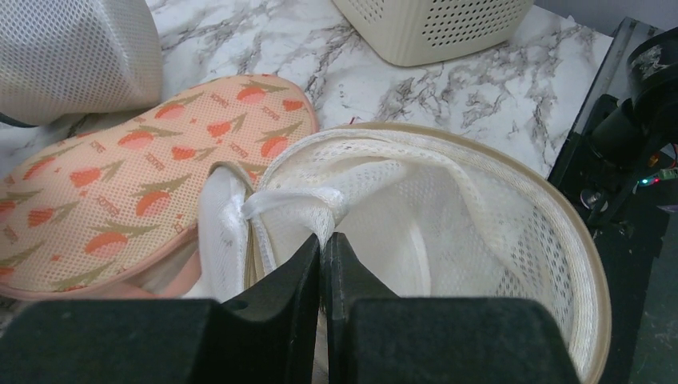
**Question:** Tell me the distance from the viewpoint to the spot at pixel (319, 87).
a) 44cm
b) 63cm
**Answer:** a) 44cm

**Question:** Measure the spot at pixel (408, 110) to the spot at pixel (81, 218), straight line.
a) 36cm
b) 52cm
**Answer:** a) 36cm

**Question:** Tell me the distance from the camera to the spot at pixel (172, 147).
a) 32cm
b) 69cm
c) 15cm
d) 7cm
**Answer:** a) 32cm

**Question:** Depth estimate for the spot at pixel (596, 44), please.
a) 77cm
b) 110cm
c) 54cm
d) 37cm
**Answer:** c) 54cm

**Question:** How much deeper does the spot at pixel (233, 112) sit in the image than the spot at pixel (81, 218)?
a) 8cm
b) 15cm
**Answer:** a) 8cm

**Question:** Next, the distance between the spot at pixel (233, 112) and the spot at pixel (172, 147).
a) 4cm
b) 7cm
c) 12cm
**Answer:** b) 7cm

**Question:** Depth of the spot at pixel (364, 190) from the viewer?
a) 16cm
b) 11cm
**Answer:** a) 16cm

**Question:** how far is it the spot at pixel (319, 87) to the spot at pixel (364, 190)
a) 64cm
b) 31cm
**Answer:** b) 31cm

